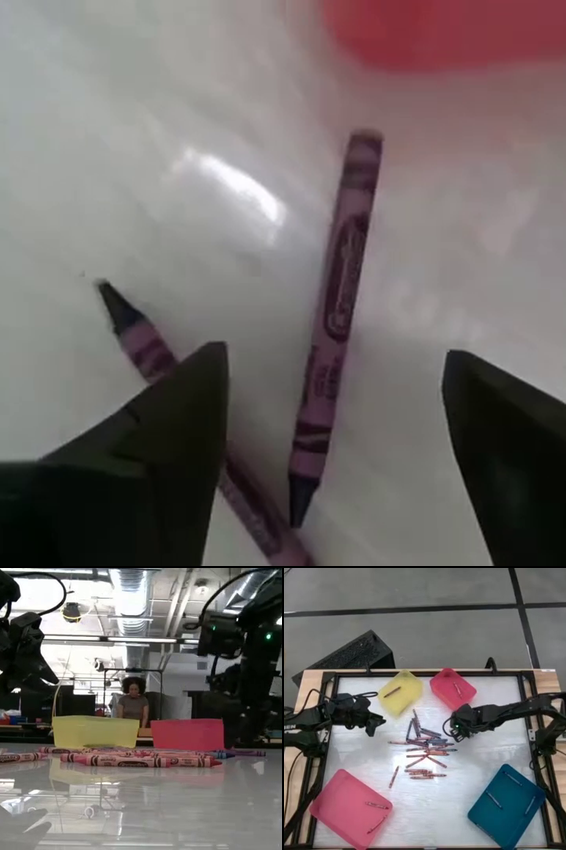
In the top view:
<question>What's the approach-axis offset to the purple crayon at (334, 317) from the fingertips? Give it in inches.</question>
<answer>0.5 in</answer>
